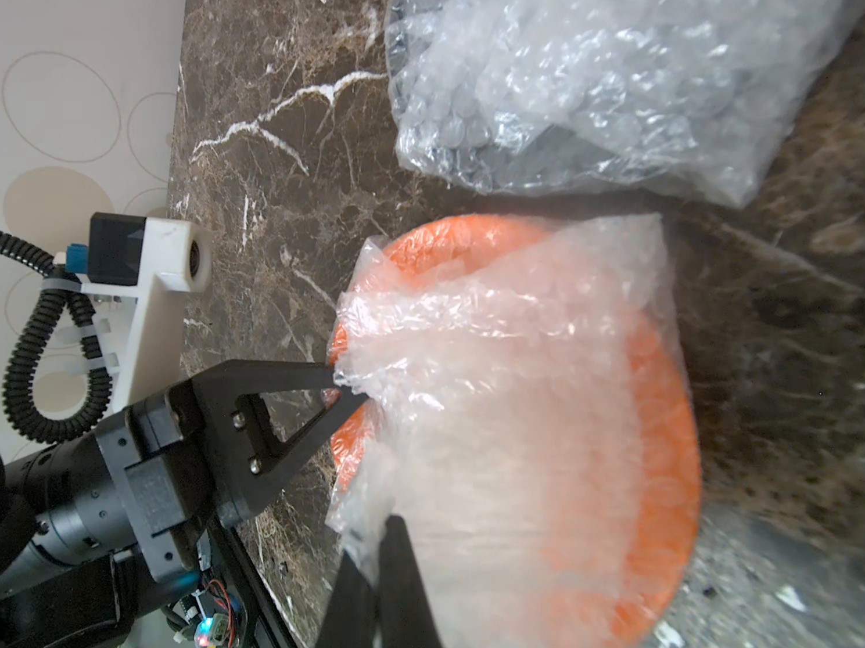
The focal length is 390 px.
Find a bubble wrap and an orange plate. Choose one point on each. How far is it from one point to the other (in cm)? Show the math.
Bubble wrap: pixel (571, 81), depth ~ 11.0 cm
Orange plate: pixel (470, 238), depth ~ 13.9 cm
Offset in the image plane ~ 4.2 cm
Depth offset = 13.9 - 11.0 = 2.9 cm
Straight-line distance = sqrt(offset in the image plane**2 + depth offset**2) = sqrt(4.2**2 + 2.9**2) = 5.1 cm
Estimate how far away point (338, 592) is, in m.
0.070
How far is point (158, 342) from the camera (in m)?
0.188
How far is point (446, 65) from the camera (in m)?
0.142
